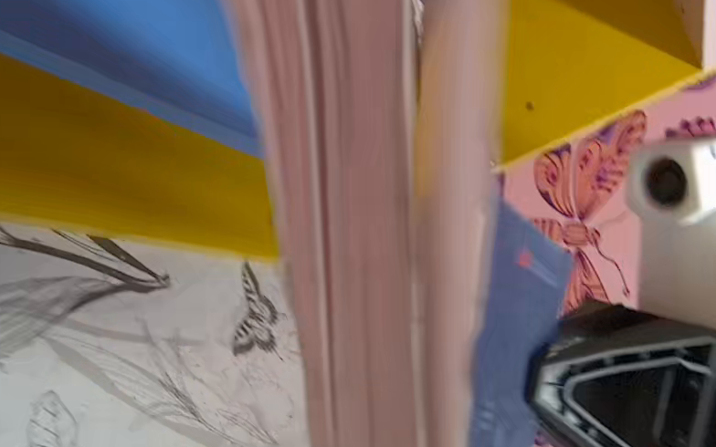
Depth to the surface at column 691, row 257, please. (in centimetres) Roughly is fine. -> 26 centimetres
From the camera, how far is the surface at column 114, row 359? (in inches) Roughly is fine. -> 16 inches
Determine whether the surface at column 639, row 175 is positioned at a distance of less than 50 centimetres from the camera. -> yes
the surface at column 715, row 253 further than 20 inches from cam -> no
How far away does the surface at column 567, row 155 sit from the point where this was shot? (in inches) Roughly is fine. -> 33 inches
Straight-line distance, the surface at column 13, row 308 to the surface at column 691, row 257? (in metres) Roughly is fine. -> 0.35 metres
